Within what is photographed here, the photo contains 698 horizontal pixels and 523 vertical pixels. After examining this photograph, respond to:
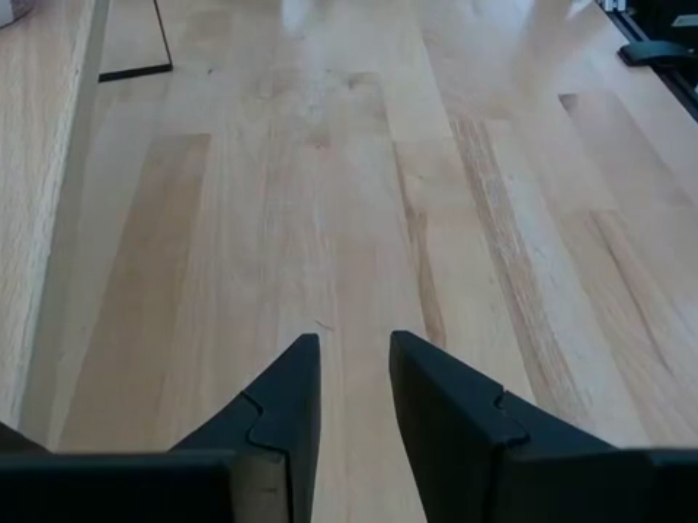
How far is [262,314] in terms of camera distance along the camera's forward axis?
0.264m

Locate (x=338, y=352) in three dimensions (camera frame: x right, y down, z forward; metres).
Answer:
(-0.006, 0.049, 0.252)

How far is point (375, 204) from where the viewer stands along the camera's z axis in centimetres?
32.0

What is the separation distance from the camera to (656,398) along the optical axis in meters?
0.243

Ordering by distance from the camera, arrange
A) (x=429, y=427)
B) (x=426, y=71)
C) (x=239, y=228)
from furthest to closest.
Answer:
(x=426, y=71) > (x=239, y=228) > (x=429, y=427)

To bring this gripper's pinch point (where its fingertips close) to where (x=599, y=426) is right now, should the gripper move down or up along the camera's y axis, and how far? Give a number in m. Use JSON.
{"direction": "down", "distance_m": 0.058}

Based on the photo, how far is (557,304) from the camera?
0.275 metres

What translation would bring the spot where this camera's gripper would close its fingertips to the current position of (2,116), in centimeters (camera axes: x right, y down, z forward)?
(-10.7, -6.5, 2.6)

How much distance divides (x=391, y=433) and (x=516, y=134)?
252 millimetres

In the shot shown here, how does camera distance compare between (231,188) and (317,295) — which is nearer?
(317,295)

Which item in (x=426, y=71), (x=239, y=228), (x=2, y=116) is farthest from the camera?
(x=426, y=71)

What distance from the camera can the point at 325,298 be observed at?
273mm

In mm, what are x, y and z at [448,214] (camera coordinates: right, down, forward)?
(64, -31, 316)

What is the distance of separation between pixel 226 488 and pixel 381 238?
0.271m

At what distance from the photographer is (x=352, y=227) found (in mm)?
307

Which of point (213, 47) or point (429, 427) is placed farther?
point (213, 47)

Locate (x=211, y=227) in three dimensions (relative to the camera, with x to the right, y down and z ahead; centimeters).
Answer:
(-9.1, -2.2, 30.4)

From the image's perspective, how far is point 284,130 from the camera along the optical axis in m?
0.368

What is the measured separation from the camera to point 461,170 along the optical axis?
34.3cm

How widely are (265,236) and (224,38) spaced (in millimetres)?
266

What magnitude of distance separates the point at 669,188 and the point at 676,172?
2.0cm

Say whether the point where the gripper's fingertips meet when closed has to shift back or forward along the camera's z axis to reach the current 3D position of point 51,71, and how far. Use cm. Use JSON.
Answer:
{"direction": "forward", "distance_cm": 4.2}

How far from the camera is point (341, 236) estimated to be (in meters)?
0.302

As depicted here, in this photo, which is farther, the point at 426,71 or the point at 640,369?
the point at 426,71

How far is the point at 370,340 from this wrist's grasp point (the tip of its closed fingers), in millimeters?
149

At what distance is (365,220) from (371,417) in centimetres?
13.1

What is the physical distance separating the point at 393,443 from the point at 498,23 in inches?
16.77
